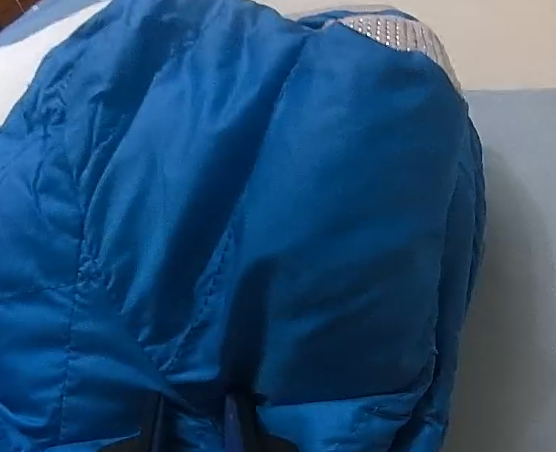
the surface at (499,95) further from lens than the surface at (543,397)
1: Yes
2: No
1
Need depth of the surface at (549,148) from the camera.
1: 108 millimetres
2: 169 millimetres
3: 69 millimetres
2
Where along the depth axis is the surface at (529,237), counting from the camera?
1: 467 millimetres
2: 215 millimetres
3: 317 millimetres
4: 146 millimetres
4
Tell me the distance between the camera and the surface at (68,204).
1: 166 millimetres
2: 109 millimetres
2
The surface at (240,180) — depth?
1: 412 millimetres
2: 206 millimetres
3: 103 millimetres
3
